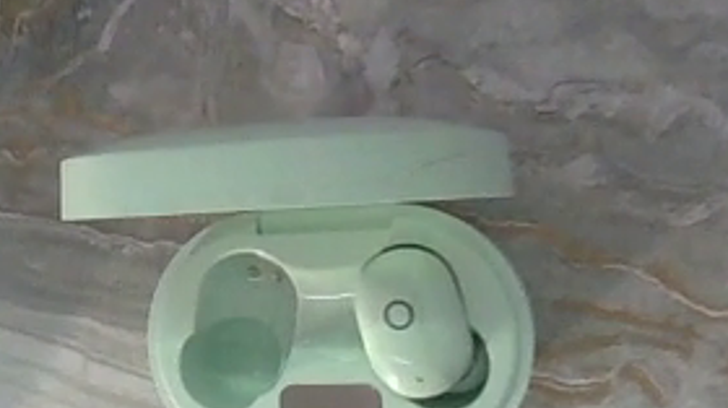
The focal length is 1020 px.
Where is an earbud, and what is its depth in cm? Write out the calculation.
Pixel: (409, 305)
Opposite edges: (390, 248), (437, 397)
Span in the image = sqrt((437 - 390)^2 + (397 - 248)^2) = 156 px
Actual span ≈ 2.2 cm
Depth = focal length * actual span / span in the image = 1020 * 2.2 / 156 = 14.4 cm
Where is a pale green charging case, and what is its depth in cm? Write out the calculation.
Pixel: (263, 378)
Opposite edges: (149, 317), (521, 283)
Span in the image = sqrt((521 - 149)^2 + (317 - 283)^2) = 374 px
Actual span ≈ 5.8 cm
Depth = focal length * actual span / span in the image = 1020 * 5.8 / 374 = 15.8 cm
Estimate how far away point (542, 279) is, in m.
0.16
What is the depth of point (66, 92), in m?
0.18
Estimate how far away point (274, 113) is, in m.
0.17
